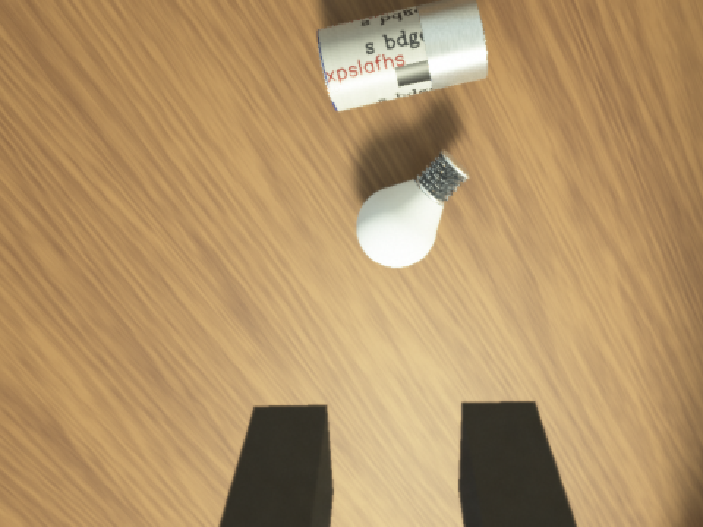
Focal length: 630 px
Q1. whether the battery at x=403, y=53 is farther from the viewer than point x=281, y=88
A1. no

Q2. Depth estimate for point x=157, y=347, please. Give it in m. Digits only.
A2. 0.267

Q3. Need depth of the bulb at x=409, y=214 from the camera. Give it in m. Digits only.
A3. 0.212

